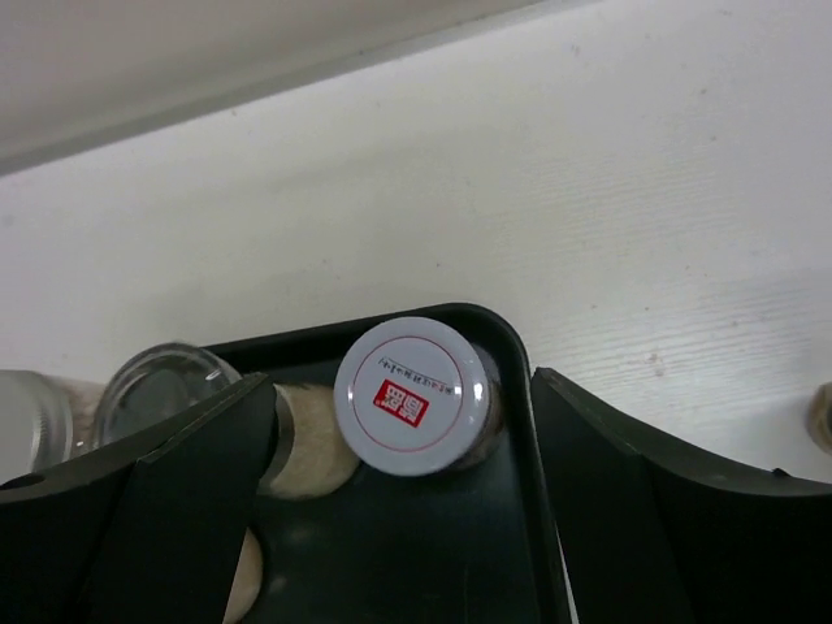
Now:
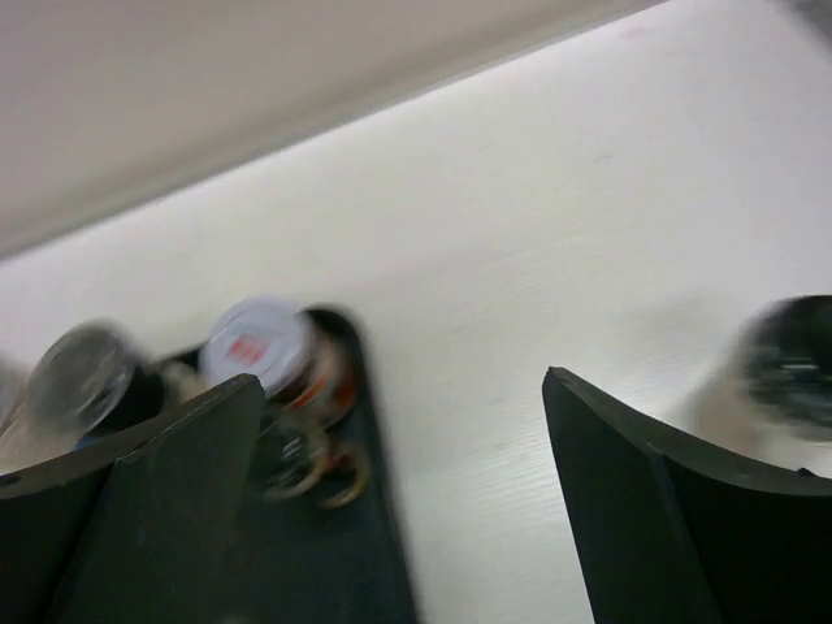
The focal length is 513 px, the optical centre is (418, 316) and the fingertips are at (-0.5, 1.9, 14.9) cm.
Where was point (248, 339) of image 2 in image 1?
[398, 390]
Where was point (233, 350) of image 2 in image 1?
[377, 399]
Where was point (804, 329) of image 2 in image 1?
out of view
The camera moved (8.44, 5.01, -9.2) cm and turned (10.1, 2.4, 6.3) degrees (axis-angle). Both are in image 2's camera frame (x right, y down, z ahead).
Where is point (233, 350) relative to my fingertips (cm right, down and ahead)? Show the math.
Same point in image 1: (377, 399)
Lens distortion: small
Corrected for the turn = (377, 399) rotated by (-10.1, -2.4, -6.3) degrees = (368, 501)
Shift in y = 501 - 350 = 151 px
Pixels from centre = 501 - 316 = 185 px
Depth = (focal length · move down - pixels from centre · move ahead) / shift = (513 · 5.01 - 185 · (-9.2)) / 151 = (2570.13 - (-1702)) / 151 = 4272.13 / 151 = 28.3 cm
Right of the camera = (x - centre x) · depth / focal length = (233 - 418) · 28.3 / 513 = -10.2 cm
Down from the camera = (y - centre y) · depth / focal length = (350 - 316) · 28.3 / 513 = 1.9 cm
From the fingertips = (right, down, depth) - fingertips = (-10.2, 1.9, 28.3) - (-0.5, 1.9, 14.9) = (-9.7, 0.0, 13.4) cm
Between the fingers? no
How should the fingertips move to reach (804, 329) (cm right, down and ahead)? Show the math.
Same point in image 1: out of view, so can't triangulate
Depth by eye ≈ 20.3 cm
Right of the camera ≈ 15.5 cm
Down from the camera ≈ 0.5 cm
From the fingertips = (right, down, depth) - fingertips = (15.5, 0.5, 20.3) - (-0.5, 1.9, 14.9) = (16.0, -1.4, 5.4) cm
Between the fingers? no
